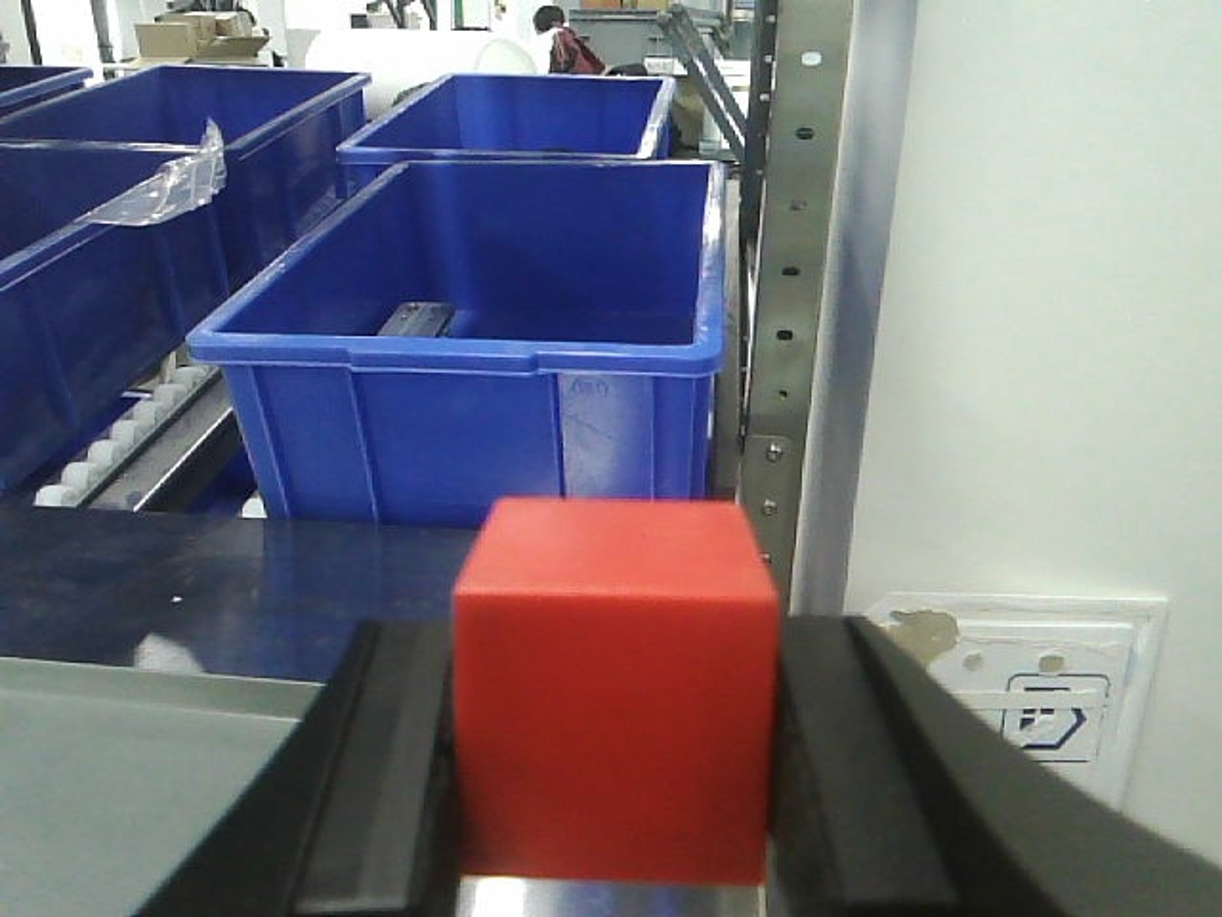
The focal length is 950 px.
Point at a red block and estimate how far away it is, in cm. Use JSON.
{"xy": [617, 621], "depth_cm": 9.1}
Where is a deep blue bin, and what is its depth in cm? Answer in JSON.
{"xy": [472, 115], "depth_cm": 141.3}
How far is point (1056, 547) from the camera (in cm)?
83.4
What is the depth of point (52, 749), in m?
0.45
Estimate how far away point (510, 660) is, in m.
0.09
